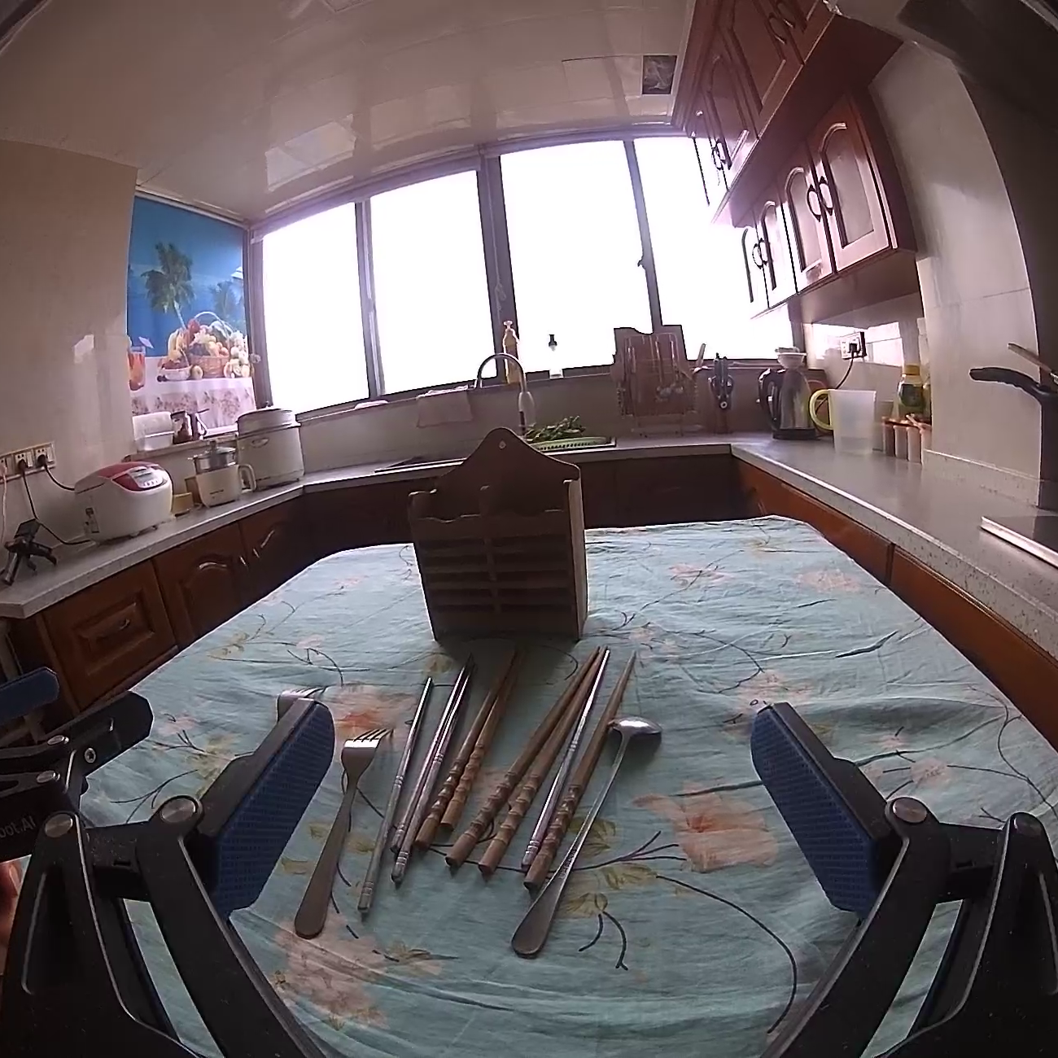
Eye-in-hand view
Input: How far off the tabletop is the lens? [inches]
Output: About 7.9 inches
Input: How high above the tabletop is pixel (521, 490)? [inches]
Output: About 4.9 inches
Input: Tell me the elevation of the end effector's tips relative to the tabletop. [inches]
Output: About 5.0 inches
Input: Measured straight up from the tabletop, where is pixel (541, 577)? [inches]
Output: About 2.2 inches
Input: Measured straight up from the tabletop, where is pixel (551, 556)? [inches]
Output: About 3.0 inches
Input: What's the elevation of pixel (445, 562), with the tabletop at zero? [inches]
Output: About 2.9 inches
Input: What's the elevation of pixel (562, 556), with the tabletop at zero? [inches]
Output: About 2.9 inches
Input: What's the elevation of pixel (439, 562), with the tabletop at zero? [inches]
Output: About 2.9 inches
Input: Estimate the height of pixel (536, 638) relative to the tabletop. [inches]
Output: About 0.0 inches
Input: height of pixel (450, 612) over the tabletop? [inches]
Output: About 1.0 inches
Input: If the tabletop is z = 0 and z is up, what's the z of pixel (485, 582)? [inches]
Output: About 2.1 inches
